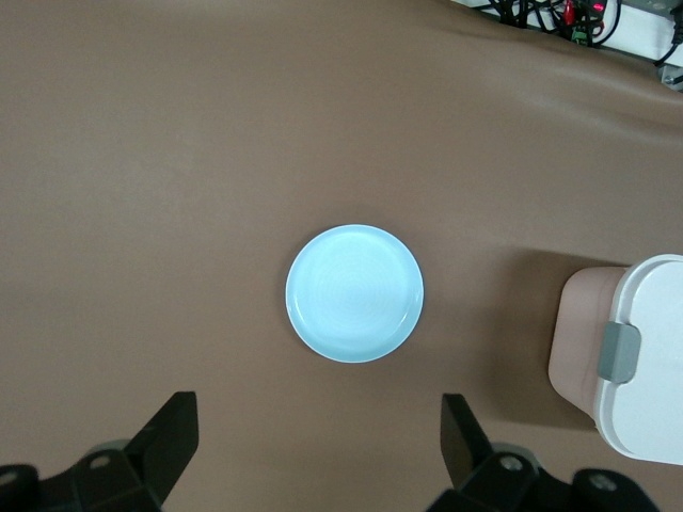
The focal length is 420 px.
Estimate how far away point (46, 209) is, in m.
0.518
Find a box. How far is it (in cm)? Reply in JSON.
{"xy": [640, 363], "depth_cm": 45.7}
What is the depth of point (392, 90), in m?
0.565
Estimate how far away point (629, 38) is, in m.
0.618
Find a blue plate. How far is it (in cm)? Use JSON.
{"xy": [354, 293], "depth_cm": 56.7}
